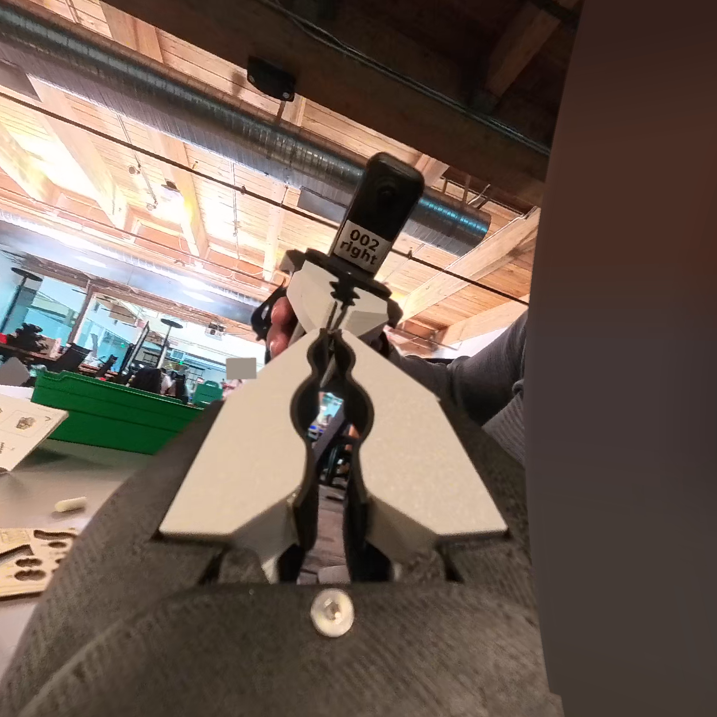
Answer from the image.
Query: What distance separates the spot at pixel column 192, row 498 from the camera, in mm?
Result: Roughly 67 mm.
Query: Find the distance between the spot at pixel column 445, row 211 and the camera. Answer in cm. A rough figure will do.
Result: Roughly 288 cm.
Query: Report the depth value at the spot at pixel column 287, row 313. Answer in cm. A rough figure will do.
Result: Roughly 24 cm.
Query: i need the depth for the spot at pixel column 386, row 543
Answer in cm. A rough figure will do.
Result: Roughly 7 cm.
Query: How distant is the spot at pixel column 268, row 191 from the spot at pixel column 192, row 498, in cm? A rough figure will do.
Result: Roughly 483 cm.
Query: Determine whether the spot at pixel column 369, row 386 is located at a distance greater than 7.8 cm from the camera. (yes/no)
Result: Yes.
